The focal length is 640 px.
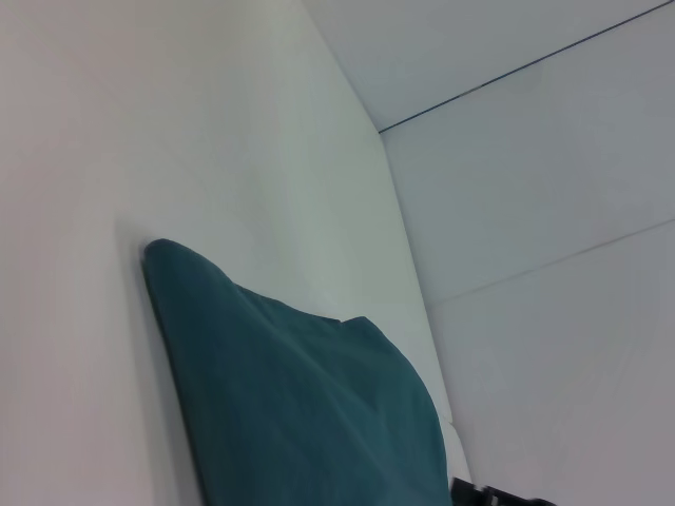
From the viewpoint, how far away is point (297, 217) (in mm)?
581

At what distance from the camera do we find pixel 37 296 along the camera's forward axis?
0.249 m

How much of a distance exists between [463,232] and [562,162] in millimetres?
191

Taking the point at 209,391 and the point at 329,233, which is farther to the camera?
the point at 329,233

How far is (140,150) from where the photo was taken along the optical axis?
0.365 metres

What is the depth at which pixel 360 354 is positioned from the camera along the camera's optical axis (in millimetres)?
461

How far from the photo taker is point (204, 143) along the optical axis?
44.9 centimetres

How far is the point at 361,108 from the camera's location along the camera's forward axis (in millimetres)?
1110

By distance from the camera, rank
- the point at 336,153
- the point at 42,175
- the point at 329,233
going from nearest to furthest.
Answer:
the point at 42,175 → the point at 329,233 → the point at 336,153

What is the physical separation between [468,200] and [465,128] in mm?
153

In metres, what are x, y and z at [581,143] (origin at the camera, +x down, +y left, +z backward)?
(-0.183, -0.404, -1.042)

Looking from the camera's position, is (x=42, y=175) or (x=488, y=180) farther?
(x=488, y=180)

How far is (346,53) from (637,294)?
1.867 feet

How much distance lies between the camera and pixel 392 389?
1.472 ft

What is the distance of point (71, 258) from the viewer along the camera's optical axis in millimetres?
275

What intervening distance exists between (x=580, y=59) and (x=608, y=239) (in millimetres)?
362

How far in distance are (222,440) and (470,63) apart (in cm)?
97.8

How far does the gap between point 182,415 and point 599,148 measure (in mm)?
909

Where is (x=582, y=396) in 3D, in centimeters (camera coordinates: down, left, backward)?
(18.4, -33.3, -85.4)

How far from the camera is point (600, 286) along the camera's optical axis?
916 mm

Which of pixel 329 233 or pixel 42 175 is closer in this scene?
pixel 42 175

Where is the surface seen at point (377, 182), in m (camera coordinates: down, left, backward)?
(-0.117, -0.073, -1.003)

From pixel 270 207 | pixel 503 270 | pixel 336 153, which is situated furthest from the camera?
pixel 503 270
